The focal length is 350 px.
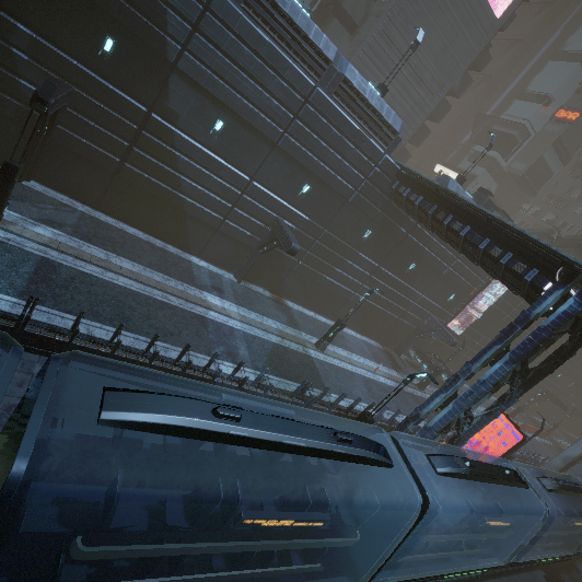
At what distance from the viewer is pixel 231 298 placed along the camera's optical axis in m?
20.7

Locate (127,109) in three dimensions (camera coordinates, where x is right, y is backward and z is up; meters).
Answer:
(-7.63, -16.43, 8.50)

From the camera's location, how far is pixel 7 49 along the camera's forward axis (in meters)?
14.2

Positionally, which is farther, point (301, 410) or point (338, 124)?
point (338, 124)

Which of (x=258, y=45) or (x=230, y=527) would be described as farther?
(x=258, y=45)

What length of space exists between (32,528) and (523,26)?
7528cm

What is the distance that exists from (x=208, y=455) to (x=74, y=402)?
5.18 metres

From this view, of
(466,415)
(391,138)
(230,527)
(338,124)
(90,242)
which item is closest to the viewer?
(230,527)

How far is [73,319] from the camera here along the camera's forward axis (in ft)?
40.2

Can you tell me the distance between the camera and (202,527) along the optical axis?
613 centimetres

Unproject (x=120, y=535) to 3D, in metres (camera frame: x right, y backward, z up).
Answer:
(-3.27, -7.02, -4.72)

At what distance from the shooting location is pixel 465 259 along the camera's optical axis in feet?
94.3

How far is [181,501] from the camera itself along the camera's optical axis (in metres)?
5.90

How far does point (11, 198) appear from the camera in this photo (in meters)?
15.2

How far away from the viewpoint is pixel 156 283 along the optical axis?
17.0 metres

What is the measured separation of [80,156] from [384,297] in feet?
73.7

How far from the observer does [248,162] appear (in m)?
19.5

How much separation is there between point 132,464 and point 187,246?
54.4 feet

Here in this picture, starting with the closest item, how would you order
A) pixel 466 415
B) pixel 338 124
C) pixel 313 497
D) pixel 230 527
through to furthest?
pixel 230 527 → pixel 313 497 → pixel 466 415 → pixel 338 124

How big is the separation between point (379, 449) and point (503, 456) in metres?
15.9

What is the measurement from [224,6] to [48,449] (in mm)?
17758

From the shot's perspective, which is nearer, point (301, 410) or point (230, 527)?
point (230, 527)

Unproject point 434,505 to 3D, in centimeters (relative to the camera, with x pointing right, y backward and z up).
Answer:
(388, -945, -576)
